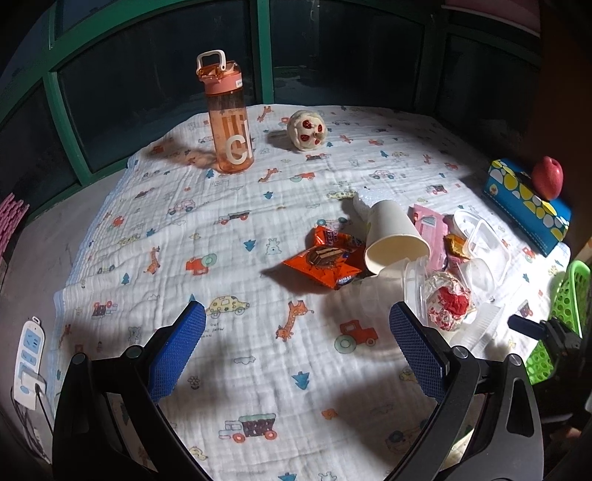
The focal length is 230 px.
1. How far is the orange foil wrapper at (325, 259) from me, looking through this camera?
around 24.9 cm
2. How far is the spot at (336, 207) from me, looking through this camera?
around 34.4 cm
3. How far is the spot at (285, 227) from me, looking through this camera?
around 31.7 cm
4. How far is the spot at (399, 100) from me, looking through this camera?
around 67.2 cm
